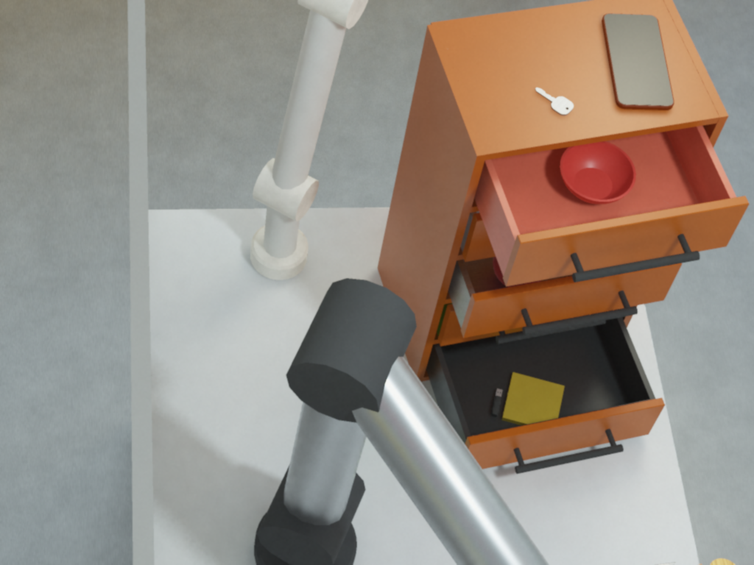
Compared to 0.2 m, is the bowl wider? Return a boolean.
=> False
